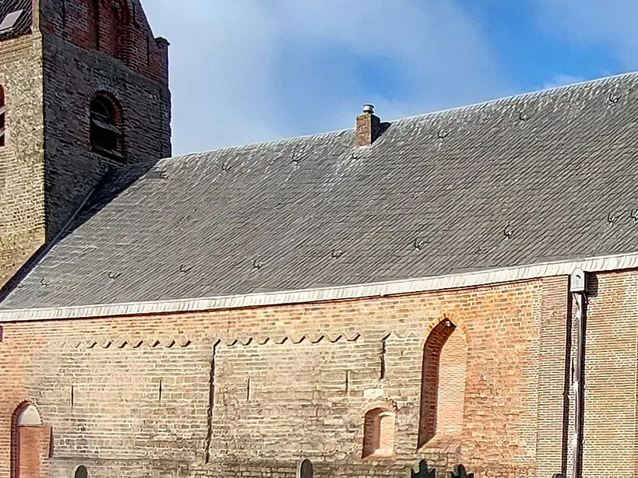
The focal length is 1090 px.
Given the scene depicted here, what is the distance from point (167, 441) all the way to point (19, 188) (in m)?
9.38

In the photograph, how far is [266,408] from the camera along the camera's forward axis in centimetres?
2297

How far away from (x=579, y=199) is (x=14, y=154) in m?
16.2

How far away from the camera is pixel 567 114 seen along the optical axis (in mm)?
23810

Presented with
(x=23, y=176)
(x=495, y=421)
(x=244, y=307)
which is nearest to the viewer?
(x=495, y=421)

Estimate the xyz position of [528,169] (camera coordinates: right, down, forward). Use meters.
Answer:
(4.32, -1.42, 22.61)

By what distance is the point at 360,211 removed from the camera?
80.0 ft

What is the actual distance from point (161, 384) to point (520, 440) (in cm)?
900

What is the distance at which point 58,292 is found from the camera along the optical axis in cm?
2724

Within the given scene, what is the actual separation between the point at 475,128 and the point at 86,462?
1194 centimetres

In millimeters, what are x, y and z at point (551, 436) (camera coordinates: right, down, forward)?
(4047, 3441, 18766)

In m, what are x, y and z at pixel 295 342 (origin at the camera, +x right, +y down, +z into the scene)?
(-0.49, 2.17, 22.79)

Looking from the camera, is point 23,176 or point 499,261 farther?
point 23,176

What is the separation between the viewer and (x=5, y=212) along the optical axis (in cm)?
3007

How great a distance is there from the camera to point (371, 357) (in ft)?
71.2

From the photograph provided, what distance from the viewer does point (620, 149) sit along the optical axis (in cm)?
2157

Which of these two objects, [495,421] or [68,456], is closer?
[495,421]

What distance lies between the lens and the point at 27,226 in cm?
2954

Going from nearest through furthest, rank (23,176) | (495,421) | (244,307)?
1. (495,421)
2. (244,307)
3. (23,176)

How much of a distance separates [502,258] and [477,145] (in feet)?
16.0

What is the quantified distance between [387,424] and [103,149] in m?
13.9

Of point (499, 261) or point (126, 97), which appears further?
point (126, 97)

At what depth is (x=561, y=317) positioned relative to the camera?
18941mm
